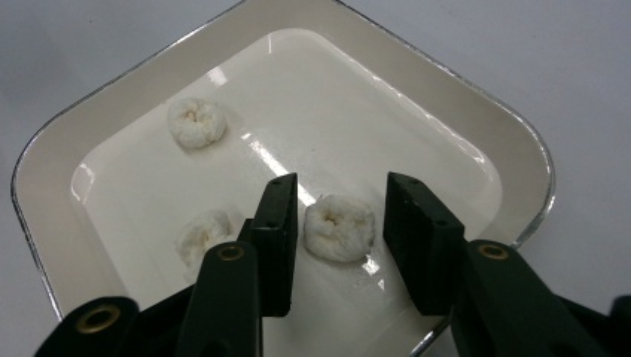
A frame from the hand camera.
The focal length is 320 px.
depth from camera for pixel [603, 241]
In inches, please. No need to be exact.

4 in, roughly.

what is distance between pixel [411, 131] and pixel [603, 241]
In inches, please. No need to be exact.

Estimated: 3 in.

I want to know how far pixel [73, 220] is from pixel [408, 66]. In inches, please. No need to be exact.

About 6 in, straight-line.

Which of these is closer to the viewer: pixel [209, 240] or pixel [408, 66]?

It's pixel [209, 240].

What's the as-the-crow-flies distance from pixel [209, 240] to pixel [575, 195] in inches? No need to be exact.

They're about 5 in apart.

Work out how far pixel [73, 220] is from the camera's viewpoint. In inches, please. No need to be exact.

About 5 in.

